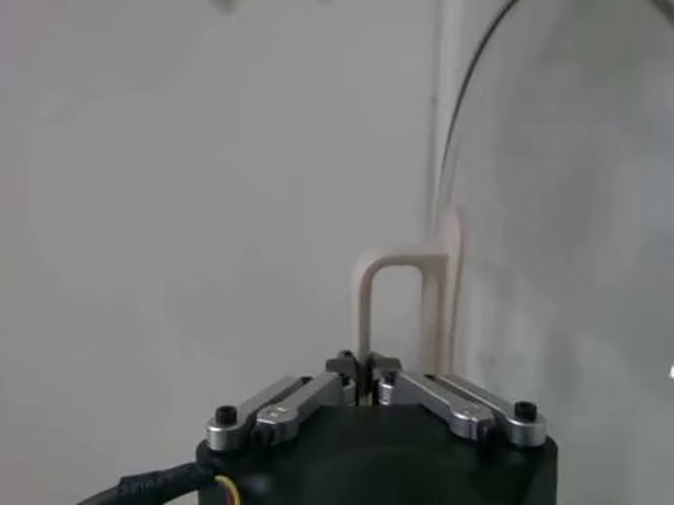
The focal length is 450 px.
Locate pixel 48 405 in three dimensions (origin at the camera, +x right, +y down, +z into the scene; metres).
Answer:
(-0.410, 0.217, 0.634)

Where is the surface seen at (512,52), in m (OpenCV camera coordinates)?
(0.120, -0.136, 0.307)

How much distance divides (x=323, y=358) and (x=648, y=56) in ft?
1.69

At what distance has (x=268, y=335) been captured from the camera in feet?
2.00

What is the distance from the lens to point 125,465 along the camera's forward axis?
2.157ft

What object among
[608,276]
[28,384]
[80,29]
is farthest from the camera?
[28,384]

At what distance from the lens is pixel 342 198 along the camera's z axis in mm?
566

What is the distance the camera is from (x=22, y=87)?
1.752 ft

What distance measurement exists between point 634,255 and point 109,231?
1.868ft

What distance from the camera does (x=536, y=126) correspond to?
0.894 ft

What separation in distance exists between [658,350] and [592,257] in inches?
2.18

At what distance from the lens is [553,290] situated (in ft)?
0.84

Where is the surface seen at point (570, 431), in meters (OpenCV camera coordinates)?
(0.125, 0.096, 0.238)

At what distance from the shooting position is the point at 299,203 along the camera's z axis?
568mm

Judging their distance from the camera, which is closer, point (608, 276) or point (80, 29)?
point (608, 276)

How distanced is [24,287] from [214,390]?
0.29 meters

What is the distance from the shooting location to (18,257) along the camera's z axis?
0.58 metres

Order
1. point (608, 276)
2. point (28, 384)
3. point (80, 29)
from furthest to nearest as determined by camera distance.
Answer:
point (28, 384), point (80, 29), point (608, 276)

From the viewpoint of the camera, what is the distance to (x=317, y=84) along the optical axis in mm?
534

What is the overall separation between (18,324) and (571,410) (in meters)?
0.67

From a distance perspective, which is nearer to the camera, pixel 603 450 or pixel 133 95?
pixel 603 450

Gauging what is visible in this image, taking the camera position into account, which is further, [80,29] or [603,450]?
[80,29]

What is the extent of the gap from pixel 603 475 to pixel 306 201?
0.43m
